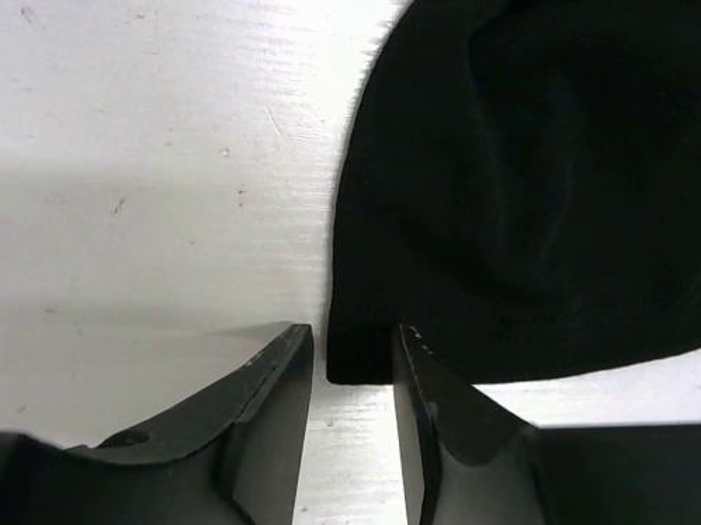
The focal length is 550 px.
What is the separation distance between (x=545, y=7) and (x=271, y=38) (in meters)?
0.071

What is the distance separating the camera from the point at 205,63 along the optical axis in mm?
133

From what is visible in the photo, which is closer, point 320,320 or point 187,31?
point 187,31

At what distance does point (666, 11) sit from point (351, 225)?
9.9 centimetres

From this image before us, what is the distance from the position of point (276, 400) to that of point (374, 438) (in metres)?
0.076

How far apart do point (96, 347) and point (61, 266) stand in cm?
2.3

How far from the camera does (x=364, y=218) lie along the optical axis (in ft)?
0.480

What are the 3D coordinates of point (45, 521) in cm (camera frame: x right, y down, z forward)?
(-2.0, 1.7, 3.6)

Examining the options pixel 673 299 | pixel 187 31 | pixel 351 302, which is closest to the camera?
pixel 187 31

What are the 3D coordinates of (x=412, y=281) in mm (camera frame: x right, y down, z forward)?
(17, 5, 152)

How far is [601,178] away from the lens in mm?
156

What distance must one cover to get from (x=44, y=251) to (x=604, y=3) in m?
0.155

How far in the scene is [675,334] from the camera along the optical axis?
17.6 centimetres

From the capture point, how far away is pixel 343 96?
0.462 feet

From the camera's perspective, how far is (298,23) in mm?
135

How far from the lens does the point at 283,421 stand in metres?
0.103

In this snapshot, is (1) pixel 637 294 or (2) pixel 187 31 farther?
(1) pixel 637 294

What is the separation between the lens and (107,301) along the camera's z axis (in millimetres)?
140

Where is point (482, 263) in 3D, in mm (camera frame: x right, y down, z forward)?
(37, 0, 153)

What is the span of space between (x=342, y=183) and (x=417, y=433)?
0.082 metres

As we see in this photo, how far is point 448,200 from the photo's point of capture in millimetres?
148

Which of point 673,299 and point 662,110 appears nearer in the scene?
point 662,110

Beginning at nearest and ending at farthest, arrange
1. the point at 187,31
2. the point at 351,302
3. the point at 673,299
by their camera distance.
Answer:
the point at 187,31, the point at 351,302, the point at 673,299
